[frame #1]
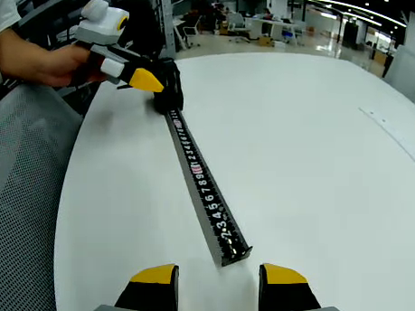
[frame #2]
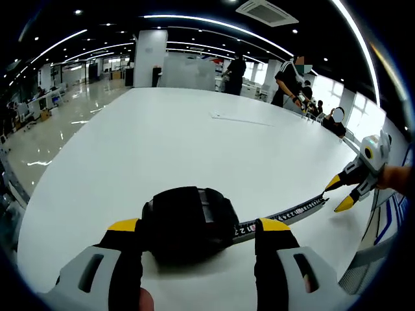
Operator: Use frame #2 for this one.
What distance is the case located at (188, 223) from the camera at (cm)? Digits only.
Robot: 8.2
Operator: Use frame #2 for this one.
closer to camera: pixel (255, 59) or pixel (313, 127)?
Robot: pixel (313, 127)
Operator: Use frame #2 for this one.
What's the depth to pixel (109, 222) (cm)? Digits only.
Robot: 13.2
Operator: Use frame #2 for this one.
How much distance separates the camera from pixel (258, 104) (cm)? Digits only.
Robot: 93.5
